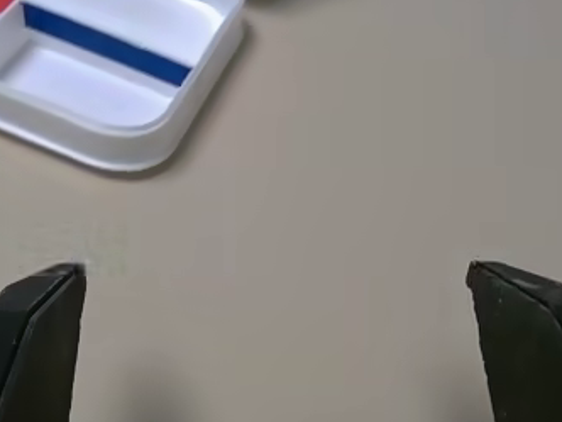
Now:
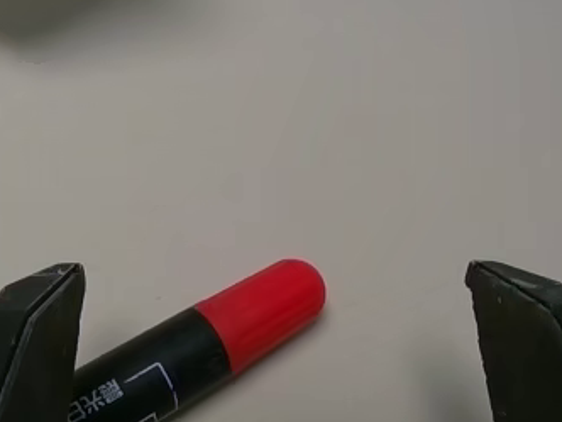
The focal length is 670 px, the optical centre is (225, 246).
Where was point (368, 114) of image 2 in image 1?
[405, 273]
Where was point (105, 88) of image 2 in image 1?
[131, 258]
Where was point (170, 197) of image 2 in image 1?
[194, 377]
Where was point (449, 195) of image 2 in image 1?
hidden
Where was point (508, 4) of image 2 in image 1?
[555, 140]
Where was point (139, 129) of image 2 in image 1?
[165, 302]
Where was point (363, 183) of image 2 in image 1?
[400, 353]
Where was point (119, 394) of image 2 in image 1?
out of view
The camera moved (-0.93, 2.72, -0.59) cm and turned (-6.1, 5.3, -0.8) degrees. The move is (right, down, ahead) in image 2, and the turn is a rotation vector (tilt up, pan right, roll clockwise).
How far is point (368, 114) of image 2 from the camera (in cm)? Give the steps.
In image 1: (405, 273)
Lens distortion: small
With the camera's turn undone = (405, 273) rotated by (6.1, -5.3, 0.8) degrees = (340, 204)
Disparity in y = 204 − 114 = 90 px
Pixels from centre = 204 − 246 = -42 px
Depth = (focal length × move down − pixels from centre × move ahead) / disparity = (670 × 2.72 − (-42) × (-0.59)) / 90 = (1822.4 − 24.78) / 90 = 1797.62 / 90 = 20.0 cm
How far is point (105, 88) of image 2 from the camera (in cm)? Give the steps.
In image 1: (131, 258)
Lens distortion: small
With the camera's turn undone = (131, 258) rotated by (6.1, -5.3, 0.8) degrees = (67, 184)
Disparity in y = 184 − 88 = 96 px
Pixels from centre = 184 − 246 = -62 px
Depth = (focal length × move down − pixels from centre × move ahead) / disparity = (670 × 2.72 − (-62) × (-0.59)) / 96 = (1822.4 − 36.58) / 96 = 1785.82 / 96 = 18.6 cm
